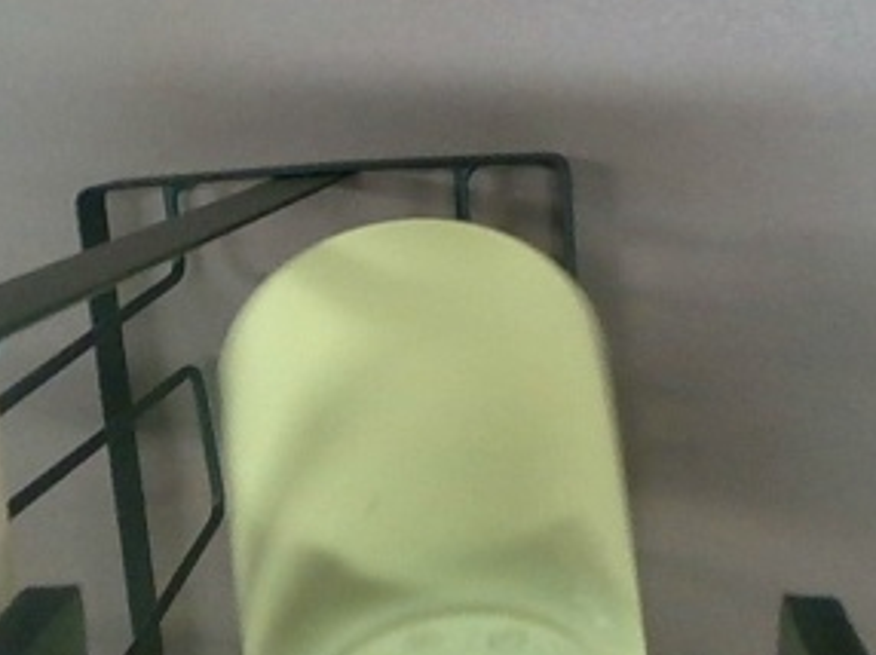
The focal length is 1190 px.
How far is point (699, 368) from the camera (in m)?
0.31
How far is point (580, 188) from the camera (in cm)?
30.5
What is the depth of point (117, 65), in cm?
31.8
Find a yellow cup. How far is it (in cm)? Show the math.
Position in the image: (430, 515)
Opposite edges: (238, 554), (627, 505)
Apparent size = √((627 − 238)² + (554 − 505)²) = 392 px
True size ≈ 6.0 cm
Distance from the camera = focal length × true size ÷ apparent size = 1190 × 6.0 ÷ 392 = 18.2 cm
